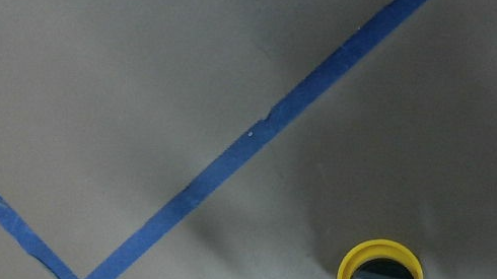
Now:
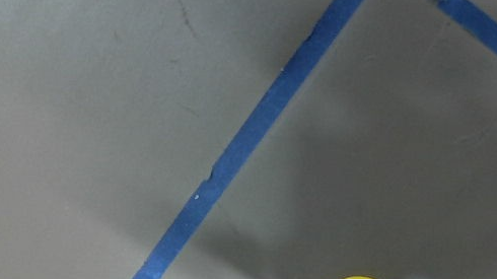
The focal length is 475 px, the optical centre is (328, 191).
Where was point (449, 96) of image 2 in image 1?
out of view
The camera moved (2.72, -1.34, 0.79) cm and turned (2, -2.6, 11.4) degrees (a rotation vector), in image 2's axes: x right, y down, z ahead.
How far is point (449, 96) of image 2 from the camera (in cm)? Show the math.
In image 1: out of view, so can't triangulate
Depth by eye ≈ 18.7 cm
